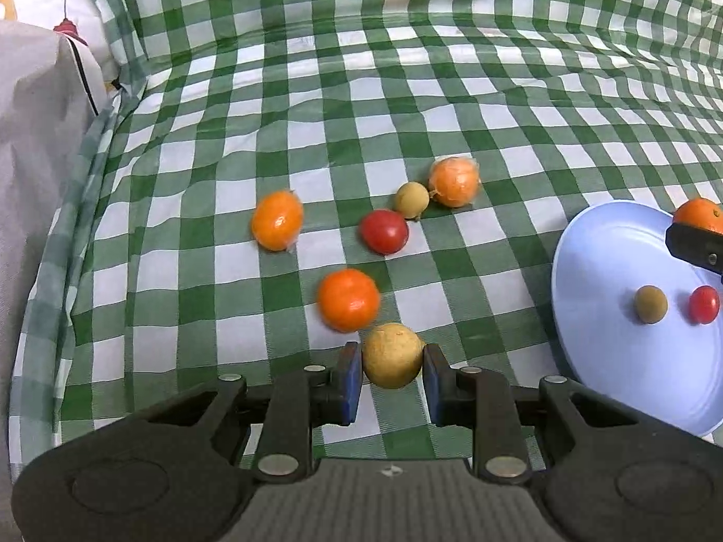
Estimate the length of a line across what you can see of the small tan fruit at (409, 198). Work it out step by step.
Actual size: about 2.5 cm
Endpoints: (398, 189), (424, 210)
Apparent size = sqrt((424 - 398)^2 + (210 - 189)^2) = 33 px
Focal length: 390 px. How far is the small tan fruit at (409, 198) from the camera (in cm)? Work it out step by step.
Distance = focal length * actual size / apparent size = 390 * 2.5 / 33 = 29.5 cm
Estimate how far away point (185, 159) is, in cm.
30.2
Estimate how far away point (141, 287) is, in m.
0.23
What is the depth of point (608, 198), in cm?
31.7
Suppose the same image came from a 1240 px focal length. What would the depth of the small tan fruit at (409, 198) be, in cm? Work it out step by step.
Distance = focal length * actual size / apparent size = 1240 * 2.5 / 33 = 93.9 cm
